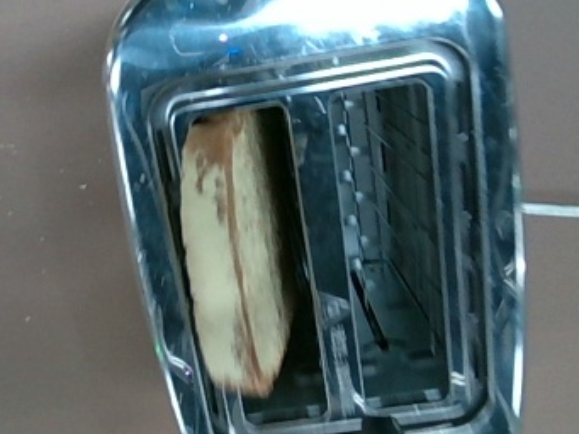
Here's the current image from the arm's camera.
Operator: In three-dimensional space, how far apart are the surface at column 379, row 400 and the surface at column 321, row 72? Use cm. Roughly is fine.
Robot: 15 cm
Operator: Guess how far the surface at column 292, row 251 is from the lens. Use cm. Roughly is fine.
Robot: 28 cm
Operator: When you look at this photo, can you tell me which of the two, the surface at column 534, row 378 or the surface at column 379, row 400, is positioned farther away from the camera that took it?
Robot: The surface at column 534, row 378
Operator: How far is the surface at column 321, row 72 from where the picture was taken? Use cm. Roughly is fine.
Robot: 24 cm
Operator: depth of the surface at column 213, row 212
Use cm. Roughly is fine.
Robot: 23 cm
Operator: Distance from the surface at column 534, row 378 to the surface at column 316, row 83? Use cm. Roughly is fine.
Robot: 36 cm
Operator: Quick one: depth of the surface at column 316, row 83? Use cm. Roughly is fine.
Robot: 24 cm
